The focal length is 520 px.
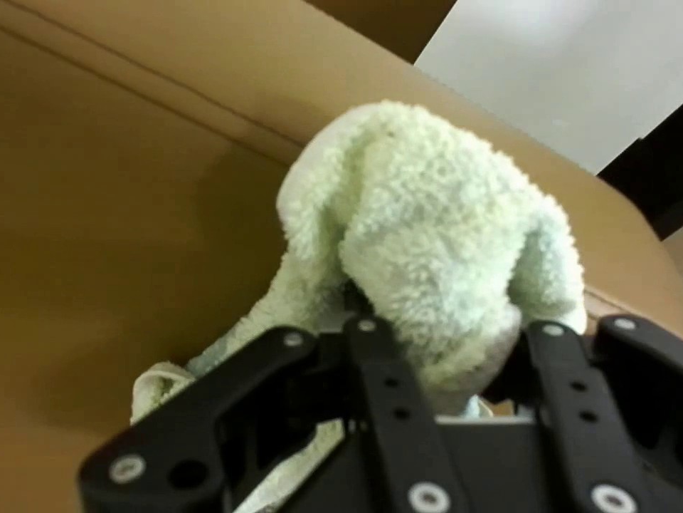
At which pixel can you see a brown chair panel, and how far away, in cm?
[58,284], 17.1 cm

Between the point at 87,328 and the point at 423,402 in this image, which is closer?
the point at 423,402

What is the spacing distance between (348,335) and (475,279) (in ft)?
0.113

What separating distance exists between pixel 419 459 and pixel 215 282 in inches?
4.47

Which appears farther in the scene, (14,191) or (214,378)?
(14,191)

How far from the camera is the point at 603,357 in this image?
0.128m

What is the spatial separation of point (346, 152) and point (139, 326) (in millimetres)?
105

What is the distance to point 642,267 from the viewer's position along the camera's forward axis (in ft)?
0.742

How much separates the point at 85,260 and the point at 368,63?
0.126 metres

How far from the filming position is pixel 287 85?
163 millimetres

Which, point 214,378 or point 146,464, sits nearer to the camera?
point 146,464

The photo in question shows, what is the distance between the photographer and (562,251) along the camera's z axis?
0.138 meters

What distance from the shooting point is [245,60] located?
0.521 feet

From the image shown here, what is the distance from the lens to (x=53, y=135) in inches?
5.59

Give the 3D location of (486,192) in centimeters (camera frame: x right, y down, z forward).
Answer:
(3.5, -1.5, 12.9)

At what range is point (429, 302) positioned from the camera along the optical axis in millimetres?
127

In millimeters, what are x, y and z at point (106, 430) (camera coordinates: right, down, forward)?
(-101, 75, 217)

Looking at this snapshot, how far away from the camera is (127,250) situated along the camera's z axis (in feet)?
0.542
